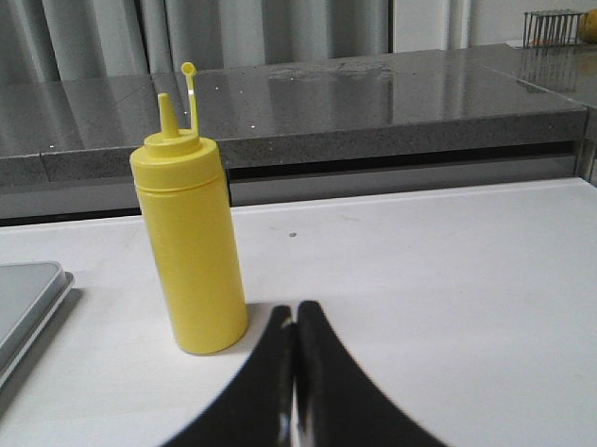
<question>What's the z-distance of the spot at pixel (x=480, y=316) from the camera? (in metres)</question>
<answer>0.391</answer>
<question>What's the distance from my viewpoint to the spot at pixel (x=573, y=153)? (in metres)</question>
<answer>0.604</answer>
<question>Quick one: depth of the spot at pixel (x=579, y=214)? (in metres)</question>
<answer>0.530</answer>
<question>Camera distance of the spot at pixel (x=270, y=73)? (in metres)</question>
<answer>0.987</answer>
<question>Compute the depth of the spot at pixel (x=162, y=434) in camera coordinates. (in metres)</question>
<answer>0.315</answer>
